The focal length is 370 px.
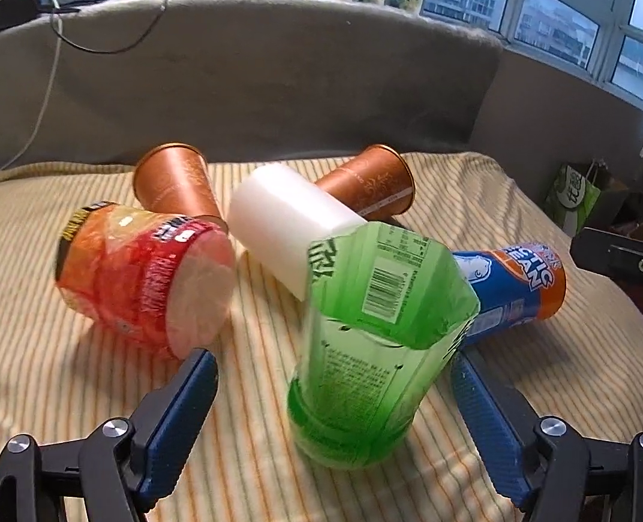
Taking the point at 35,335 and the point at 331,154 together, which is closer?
the point at 35,335

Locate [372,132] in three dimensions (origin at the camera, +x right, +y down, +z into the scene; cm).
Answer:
(7.1, -18.4, 49.9)

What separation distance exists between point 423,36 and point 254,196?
0.360 meters

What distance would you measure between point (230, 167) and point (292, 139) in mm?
108

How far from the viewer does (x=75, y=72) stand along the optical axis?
318 mm

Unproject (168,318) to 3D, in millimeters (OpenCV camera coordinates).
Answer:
(-76, 28, 170)

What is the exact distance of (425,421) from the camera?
0.200m

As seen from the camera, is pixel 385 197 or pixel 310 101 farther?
pixel 310 101

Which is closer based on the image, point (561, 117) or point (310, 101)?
point (310, 101)

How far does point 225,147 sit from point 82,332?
0.307 m

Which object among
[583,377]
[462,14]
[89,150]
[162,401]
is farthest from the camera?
[462,14]

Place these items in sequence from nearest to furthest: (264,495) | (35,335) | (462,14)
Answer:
1. (264,495)
2. (35,335)
3. (462,14)

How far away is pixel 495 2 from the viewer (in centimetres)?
109.0

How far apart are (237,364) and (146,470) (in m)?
0.155

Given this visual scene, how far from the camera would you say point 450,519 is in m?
0.152

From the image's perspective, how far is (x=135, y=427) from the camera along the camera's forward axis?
7.5 centimetres

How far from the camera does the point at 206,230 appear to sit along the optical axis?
0.630ft

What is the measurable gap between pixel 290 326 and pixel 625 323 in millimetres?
328

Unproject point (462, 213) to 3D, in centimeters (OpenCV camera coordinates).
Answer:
(15.4, -5.2, 38.1)

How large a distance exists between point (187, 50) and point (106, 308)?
326 millimetres

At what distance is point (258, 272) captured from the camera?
11.16 inches

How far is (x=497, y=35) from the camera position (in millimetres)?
1171

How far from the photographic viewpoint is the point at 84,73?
1.066 ft
